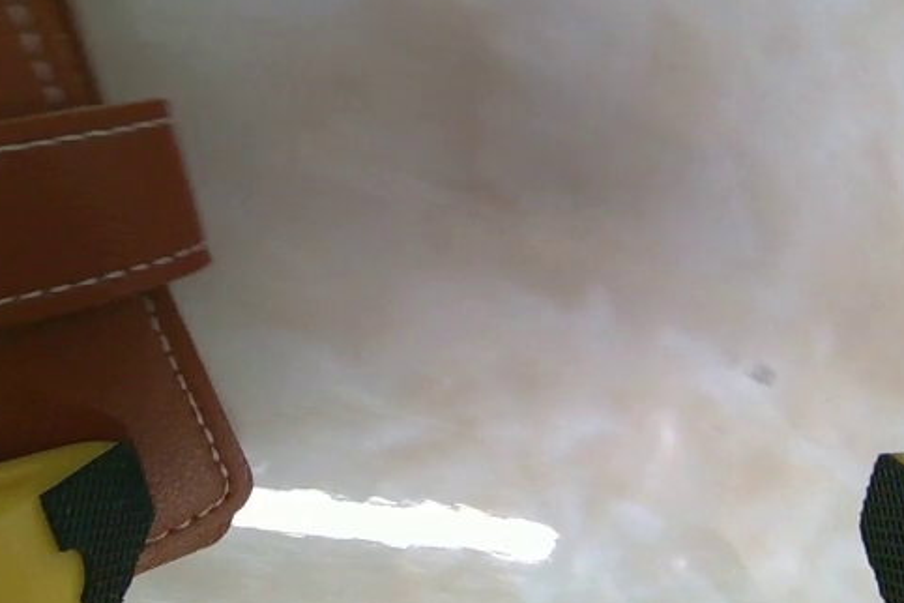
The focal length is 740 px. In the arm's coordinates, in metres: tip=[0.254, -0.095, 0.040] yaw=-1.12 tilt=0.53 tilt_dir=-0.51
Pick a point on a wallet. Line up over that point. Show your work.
Wallet: pixel (55, 220)
Spot straight below the gripper: (425, 400)
Gap right in the picture ≈ -0.049 m
Gap up in the picture ≈ 0.035 m
Picture right, in the arm's axes = (cos(yaw), sin(yaw)) = (cos(-1.12), sin(-1.12)) = (0.436, -0.900)
Picture up, in the arm's axes = (-sin(yaw), cos(yaw)) = (0.900, 0.436)
Move = gap right × picture right + gap up × picture up = -0.049 × (0.436, -0.900) + 0.035 × (0.900, 0.436) = (0.010, 0.059) m
New position = tip + move = (0.254, -0.095) + (0.010, 0.059) = (0.264, -0.036) m
Length of the move = √(0.010² + 0.059²) = 0.060 m
Lined up already (within 0.02 m)? 0.060 ≥ 0.02, so no
